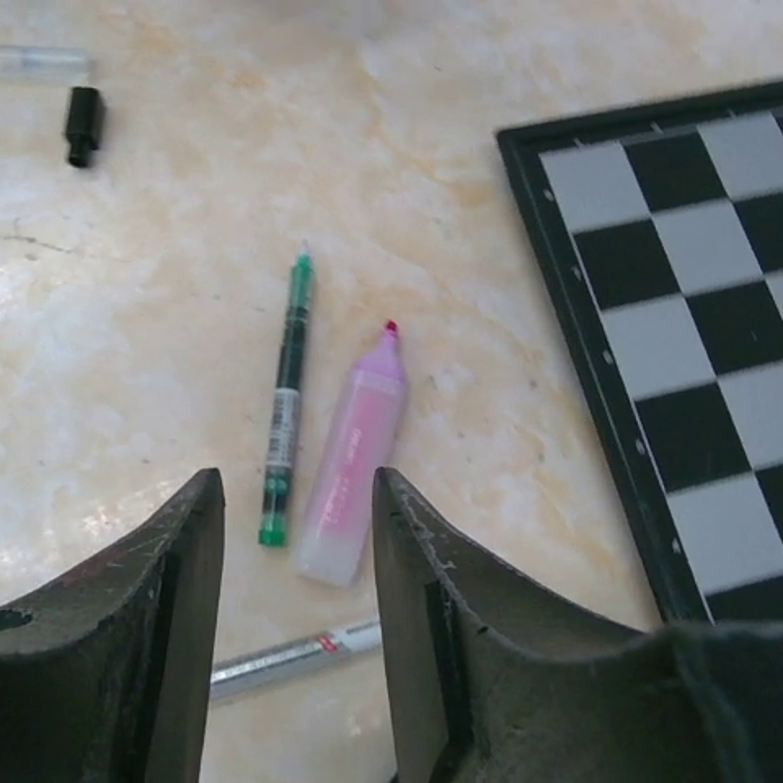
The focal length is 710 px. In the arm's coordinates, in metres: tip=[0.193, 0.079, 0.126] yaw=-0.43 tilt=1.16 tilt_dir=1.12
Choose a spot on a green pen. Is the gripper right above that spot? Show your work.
Green pen: at (284, 420)
Going straight down, the gripper lands at: (284, 542)
Gap right in the image ≈ -0.001 m
Gap up in the image ≈ 0.045 m
Image right, in the arm's axes = (cos(yaw), sin(yaw)) = (cos(-0.43), sin(-0.43)) = (0.909, -0.417)
Image up, in the arm's axes = (-sin(yaw), cos(yaw)) = (0.417, 0.909)
Move = gap right × image right + gap up × image up = -0.001 × (0.909, -0.417) + 0.045 × (0.417, 0.909) = (0.018, 0.041) m
Target = tip + move = (0.193, 0.079) + (0.018, 0.041) = (0.211, 0.120) m
Length of the move = √(0.018² + 0.041²) = 0.045 m
Lined up (within 0.02 m)? 0.045 ≥ 0.02, so no
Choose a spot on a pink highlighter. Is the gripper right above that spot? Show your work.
Pink highlighter: at (371, 406)
Going straight down, the gripper lands at: (284, 542)
Gap right in the image ≈ 0.031 m
Gap up in the image ≈ 0.050 m
Image right, in the arm's axes = (cos(yaw), sin(yaw)) = (cos(-0.43), sin(-0.43)) = (0.909, -0.417)
Image up, in the arm's axes = (-sin(yaw), cos(yaw)) = (0.417, 0.909)
Move = gap right × image right + gap up × image up = 0.031 × (0.909, -0.417) + 0.050 × (0.417, 0.909) = (0.049, 0.033) m
Target = tip + move = (0.193, 0.079) + (0.049, 0.033) = (0.242, 0.112) m
Length of the move = √(0.049² + 0.033²) = 0.059 m
Lined up (within 0.02 m)? 0.059 ≥ 0.02, so no
